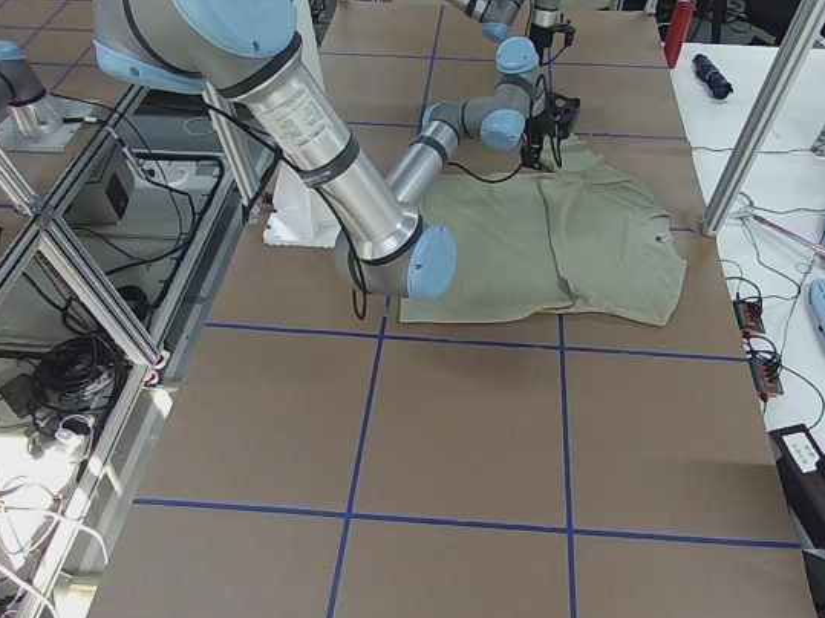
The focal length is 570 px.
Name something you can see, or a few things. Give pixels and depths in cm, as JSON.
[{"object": "aluminium frame rack", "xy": [88, 294], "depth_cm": 174.7}, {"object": "red cylinder tube", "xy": [678, 26], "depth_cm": 197.5}, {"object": "folded dark blue umbrella", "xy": [714, 78], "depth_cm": 199.8}, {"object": "aluminium frame post", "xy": [787, 61], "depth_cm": 107.2}]
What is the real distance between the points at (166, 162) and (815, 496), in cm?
304.1
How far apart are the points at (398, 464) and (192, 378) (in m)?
0.484
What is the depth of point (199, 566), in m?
0.971
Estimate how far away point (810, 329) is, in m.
1.393
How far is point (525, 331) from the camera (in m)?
1.266
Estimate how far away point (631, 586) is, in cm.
95.2
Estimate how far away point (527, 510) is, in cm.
102.8
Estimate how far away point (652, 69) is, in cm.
191.8
